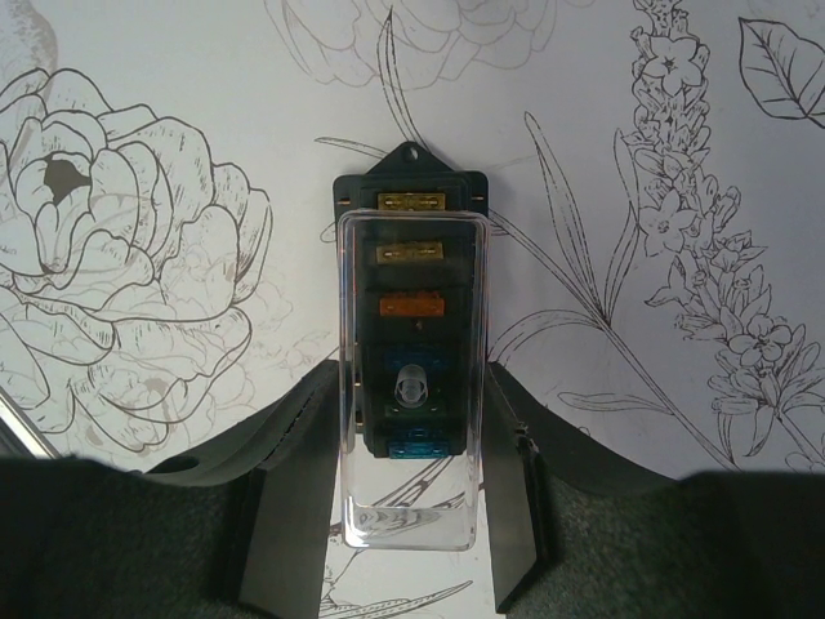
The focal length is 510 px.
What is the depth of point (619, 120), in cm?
17.4
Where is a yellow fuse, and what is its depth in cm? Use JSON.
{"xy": [388, 200], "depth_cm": 16.0}
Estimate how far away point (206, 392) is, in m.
0.196
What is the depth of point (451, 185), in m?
0.163
